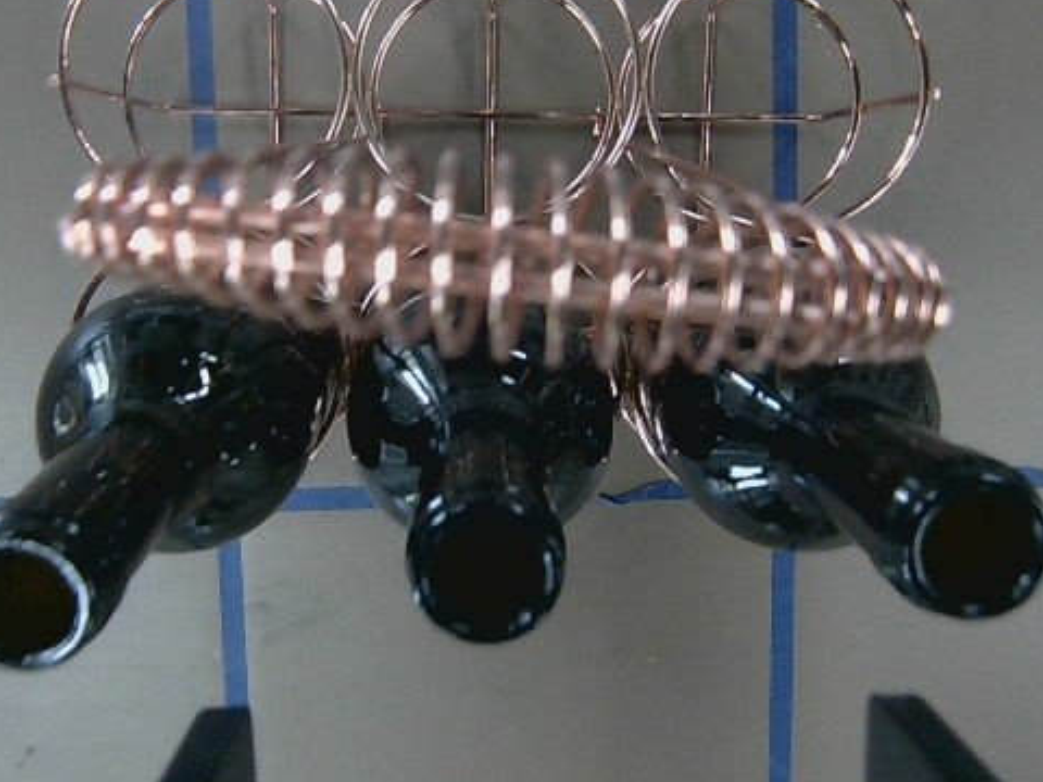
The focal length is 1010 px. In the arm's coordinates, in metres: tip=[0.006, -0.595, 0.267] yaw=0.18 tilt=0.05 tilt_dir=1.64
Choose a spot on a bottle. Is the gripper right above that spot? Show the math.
Bottle: at (205, 407)
Where the gripper would land: (505, 452)
Error right in the image ≈ -0.074 m
Error up in the image ≈ 0.043 m
Image right, in the arm's axes = (cos(yaw), sin(yaw)) = (cos(0.18), sin(0.18)) = (0.984, 0.179)
Image up, in the arm's axes = (-sin(yaw), cos(yaw)) = (-0.179, 0.984)
Move = error right * image right + error up * image up = -0.074 * (0.984, 0.179) + 0.043 * (-0.179, 0.984) = (-0.081, 0.029) m
New position = tip + move = (0.006, -0.595) + (-0.081, 0.029) = (-0.075, -0.566) m
Length of the move = sqrt((-0.081)^2 + 0.029^2) = 0.086 m
Lined up (within 0.02 m)? 0.086 >= 0.02, so no
